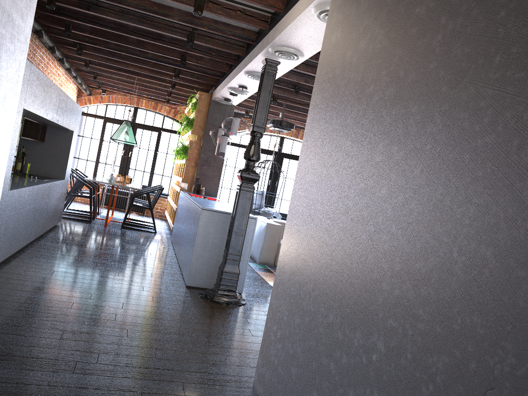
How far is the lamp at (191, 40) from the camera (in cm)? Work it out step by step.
Edge pixels: (192, 29), (190, 48)
Real span ≈ 21.0 cm
Apparent span = √((192 - 190)² + (48 - 29)²) = 19 px
Focal length ≈ 460 px
Distance = focal length · real span / apparent span = 460 · 21.0 / 19 = 508.4 cm
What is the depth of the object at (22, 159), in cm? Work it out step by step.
Edge pixels: (23, 145), (20, 173)
Real span ≈ 38.0 cm
Apparent span = √((23 - 20)² + (173 - 145)²) = 28 px
Distance = focal length · real span / apparent span = 460 · 38.0 / 28 = 624.3 cm
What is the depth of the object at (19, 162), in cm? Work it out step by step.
Edge pixels: (20, 148), (17, 173)
Real span ≈ 34.1 cm
Apparent span = √((20 - 17)² + (173 - 148)²) = 25 px
Distance = focal length · real span / apparent span = 460 · 34.1 / 25 = 627.4 cm
